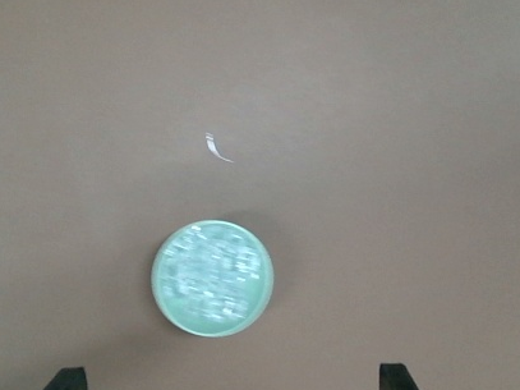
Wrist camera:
Input: Is the gap between the fingertips and the bowl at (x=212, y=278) smaller than 9.3 inches?
Output: No
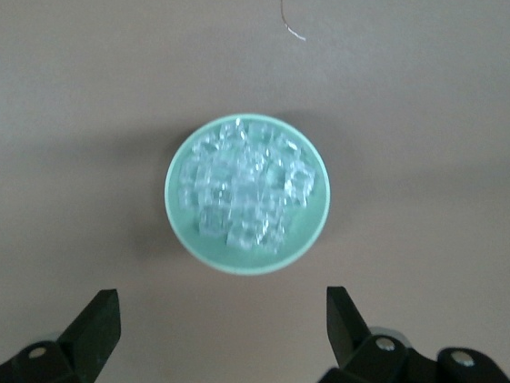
Input: Is the gap between the fingertips and the bowl at (x=181, y=224) smaller than 3 inches?
Output: No
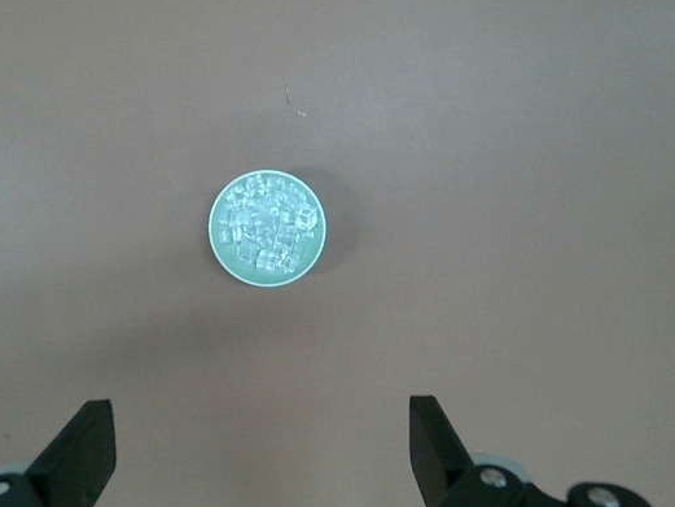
Input: Is the gap between the fingertips and the bowl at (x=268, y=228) smaller than 20 inches?
Output: Yes
